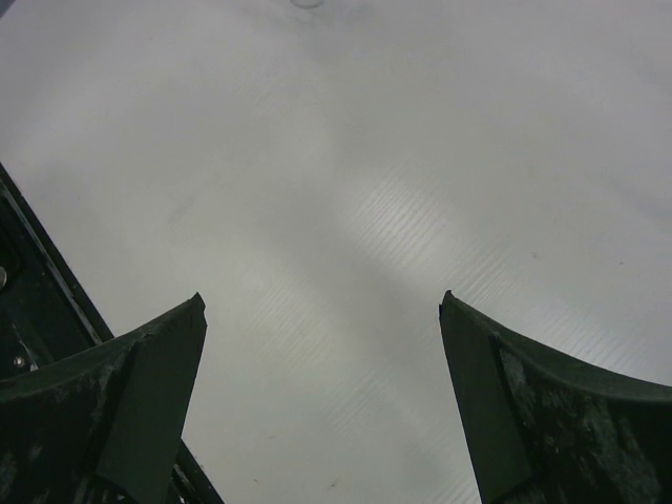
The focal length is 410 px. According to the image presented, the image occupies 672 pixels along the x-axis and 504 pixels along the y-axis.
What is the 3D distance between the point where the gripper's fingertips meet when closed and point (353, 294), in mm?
192

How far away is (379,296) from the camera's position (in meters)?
0.333

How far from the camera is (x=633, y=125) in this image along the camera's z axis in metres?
0.300

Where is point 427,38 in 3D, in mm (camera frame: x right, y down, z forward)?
(78, -190, 360)

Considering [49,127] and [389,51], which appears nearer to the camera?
[389,51]

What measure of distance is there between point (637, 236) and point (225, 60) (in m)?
0.402

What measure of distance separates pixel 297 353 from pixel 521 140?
0.816 feet

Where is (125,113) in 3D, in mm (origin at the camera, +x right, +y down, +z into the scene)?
(-236, -155, 452)

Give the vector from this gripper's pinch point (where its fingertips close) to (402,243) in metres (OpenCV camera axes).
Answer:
(0.058, -0.029, 0.186)

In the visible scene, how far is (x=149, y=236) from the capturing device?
412mm

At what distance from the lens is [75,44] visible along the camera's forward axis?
0.498 metres

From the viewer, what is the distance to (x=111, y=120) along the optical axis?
457mm

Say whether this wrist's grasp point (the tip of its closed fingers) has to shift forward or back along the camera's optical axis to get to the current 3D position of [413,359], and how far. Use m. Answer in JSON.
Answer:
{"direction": "forward", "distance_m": 0.168}

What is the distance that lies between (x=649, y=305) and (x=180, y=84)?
46.5 centimetres

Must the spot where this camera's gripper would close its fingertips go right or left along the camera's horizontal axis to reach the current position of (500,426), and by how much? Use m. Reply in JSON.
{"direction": "right", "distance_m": 0.044}

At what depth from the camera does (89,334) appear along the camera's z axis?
413 mm

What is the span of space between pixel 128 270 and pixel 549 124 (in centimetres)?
40.5

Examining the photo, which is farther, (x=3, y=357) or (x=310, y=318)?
(x=3, y=357)

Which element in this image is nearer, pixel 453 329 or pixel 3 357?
pixel 453 329

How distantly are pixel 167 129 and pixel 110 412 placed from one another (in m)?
0.402

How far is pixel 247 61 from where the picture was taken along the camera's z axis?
0.414m

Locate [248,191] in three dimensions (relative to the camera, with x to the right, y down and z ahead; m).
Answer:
(-0.085, -0.059, 0.387)

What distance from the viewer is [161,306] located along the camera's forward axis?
394 millimetres

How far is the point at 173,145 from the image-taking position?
1.389 ft

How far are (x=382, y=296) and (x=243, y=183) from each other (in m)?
0.172

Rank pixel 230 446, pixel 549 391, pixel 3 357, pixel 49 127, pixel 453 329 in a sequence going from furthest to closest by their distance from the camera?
pixel 49 127, pixel 3 357, pixel 230 446, pixel 453 329, pixel 549 391

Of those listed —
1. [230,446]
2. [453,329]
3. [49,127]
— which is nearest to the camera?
[453,329]
